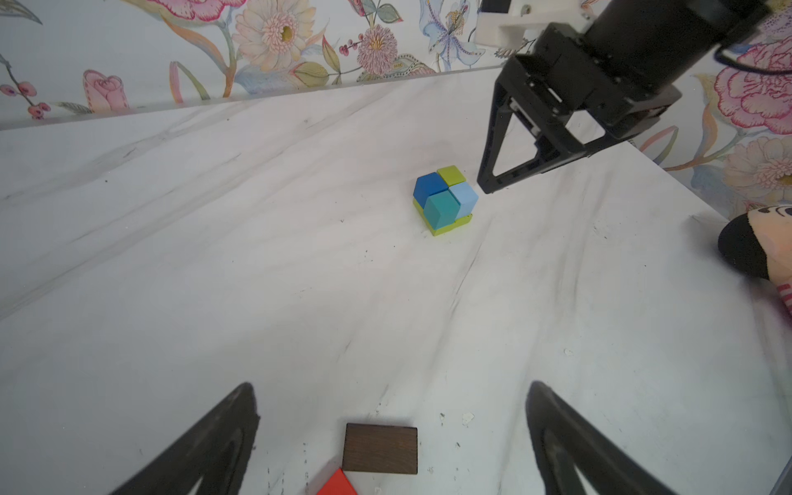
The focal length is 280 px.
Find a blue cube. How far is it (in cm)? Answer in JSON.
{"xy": [430, 184], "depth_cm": 35.4}
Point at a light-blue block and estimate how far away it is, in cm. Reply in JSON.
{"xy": [466, 196], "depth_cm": 35.0}
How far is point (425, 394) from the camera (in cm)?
26.3
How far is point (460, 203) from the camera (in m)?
0.343
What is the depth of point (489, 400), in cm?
26.8
